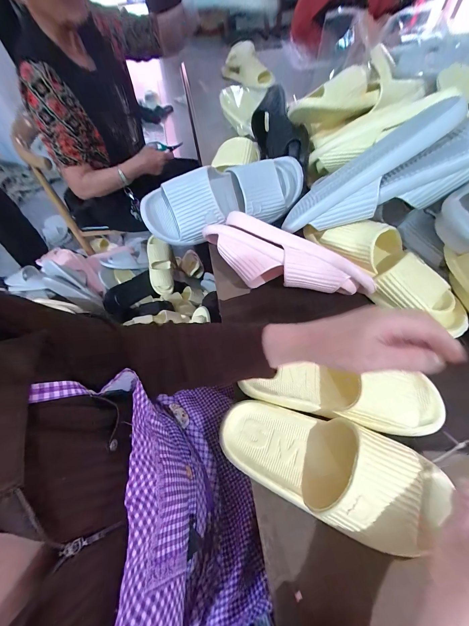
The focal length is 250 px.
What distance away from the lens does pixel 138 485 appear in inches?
7.85

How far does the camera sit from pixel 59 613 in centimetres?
13.6

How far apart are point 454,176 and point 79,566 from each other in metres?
0.56

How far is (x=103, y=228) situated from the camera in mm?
1104

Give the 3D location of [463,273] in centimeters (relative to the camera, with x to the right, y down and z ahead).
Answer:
(35.2, -6.1, 38.9)

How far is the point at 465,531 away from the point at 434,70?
98.1 cm

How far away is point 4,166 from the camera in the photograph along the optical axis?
6.089 feet

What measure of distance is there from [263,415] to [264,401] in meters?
0.02

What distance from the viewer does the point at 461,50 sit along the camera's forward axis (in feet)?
2.00

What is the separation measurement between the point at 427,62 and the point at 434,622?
41.36 inches

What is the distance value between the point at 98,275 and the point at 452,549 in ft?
4.28

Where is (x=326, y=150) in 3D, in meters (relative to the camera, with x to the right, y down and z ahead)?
(0.182, -0.320, 0.499)

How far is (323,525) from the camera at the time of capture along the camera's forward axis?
28.2 centimetres

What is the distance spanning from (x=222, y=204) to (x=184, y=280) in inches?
35.05

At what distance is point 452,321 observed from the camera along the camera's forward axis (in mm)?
382

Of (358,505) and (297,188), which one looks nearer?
(358,505)

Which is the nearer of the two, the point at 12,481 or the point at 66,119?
the point at 12,481

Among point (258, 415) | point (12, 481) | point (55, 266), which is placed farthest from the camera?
point (55, 266)

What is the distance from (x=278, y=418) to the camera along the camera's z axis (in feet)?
1.07

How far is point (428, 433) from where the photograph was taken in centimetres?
32.0

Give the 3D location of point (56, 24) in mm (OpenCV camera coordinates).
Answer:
(-421, -683, 599)

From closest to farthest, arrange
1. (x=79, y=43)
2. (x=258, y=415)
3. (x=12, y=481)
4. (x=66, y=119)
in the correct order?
(x=12, y=481) → (x=258, y=415) → (x=79, y=43) → (x=66, y=119)

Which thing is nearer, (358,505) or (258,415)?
(358,505)
